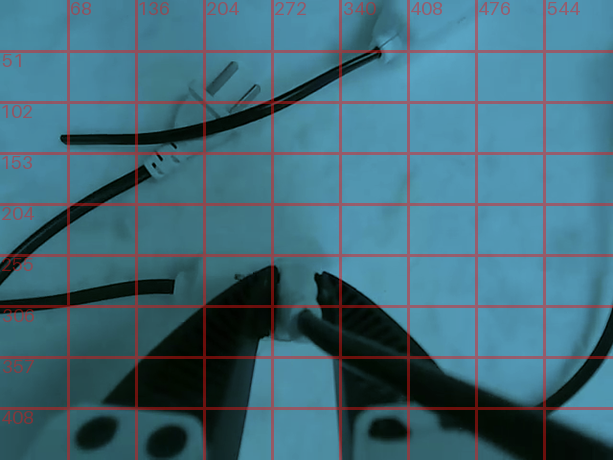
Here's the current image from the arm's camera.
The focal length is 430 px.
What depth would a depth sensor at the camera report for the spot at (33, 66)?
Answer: Roughly 179 mm from the viewpoint.
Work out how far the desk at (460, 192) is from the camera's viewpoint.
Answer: Depth: 169 mm.
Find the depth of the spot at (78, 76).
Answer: That's 178 mm.
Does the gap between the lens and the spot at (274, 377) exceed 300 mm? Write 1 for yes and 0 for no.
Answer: 0
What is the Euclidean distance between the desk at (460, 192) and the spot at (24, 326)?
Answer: 172 mm or so.
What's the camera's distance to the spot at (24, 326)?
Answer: Roughly 161 mm.
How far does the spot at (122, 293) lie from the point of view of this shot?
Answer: 162 mm, roughly.
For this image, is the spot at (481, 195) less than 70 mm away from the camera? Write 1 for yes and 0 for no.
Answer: 0
